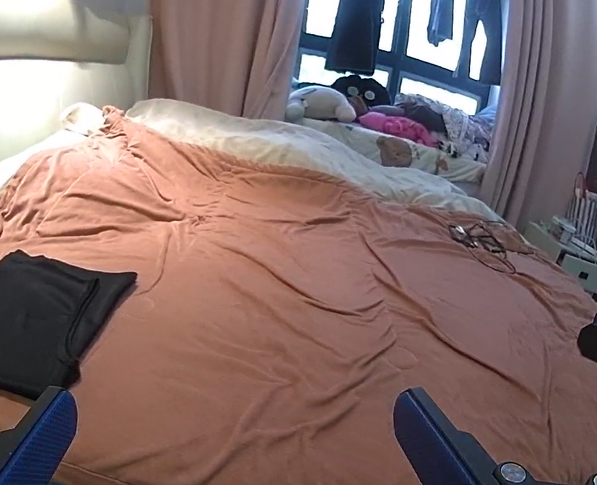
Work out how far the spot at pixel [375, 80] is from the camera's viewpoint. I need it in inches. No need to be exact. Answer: Roughly 89 in from the viewpoint.
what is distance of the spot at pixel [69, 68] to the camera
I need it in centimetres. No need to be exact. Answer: Looks like 105 cm.
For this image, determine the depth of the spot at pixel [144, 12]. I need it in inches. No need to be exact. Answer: Approximately 60 in.
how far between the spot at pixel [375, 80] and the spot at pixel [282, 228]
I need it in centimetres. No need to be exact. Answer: roughly 175 cm
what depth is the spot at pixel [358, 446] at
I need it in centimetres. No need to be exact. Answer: Approximately 35 cm.
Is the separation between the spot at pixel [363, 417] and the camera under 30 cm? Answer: No
